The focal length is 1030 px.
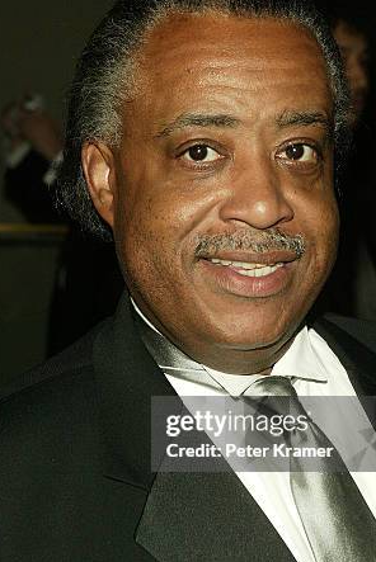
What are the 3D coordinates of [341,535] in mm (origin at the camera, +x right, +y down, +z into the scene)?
(168, 280, 1122)

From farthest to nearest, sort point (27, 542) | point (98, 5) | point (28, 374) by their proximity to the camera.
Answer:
point (98, 5)
point (28, 374)
point (27, 542)

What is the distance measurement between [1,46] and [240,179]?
339 cm

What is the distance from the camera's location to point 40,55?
4271 millimetres

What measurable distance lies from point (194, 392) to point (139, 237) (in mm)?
195

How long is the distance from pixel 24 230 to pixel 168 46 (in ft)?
8.02

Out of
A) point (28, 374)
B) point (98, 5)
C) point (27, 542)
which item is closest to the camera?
point (27, 542)

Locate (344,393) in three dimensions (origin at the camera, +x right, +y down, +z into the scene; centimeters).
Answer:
(20, 14, 130)

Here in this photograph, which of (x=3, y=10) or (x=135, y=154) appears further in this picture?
(x=3, y=10)

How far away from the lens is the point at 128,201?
1.17 m

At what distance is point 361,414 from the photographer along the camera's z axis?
4.20ft

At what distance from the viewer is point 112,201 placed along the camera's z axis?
123 centimetres

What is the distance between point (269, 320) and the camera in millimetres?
1144

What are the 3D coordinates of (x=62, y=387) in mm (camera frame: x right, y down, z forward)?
(-145, 124, 1199)

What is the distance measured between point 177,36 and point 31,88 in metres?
3.26

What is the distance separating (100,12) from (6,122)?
1248mm

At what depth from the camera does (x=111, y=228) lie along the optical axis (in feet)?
4.28

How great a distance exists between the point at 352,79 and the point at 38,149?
1.09 m

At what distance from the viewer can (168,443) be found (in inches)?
44.2

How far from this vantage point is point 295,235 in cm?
114

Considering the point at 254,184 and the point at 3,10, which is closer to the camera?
the point at 254,184

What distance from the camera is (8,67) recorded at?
428 centimetres
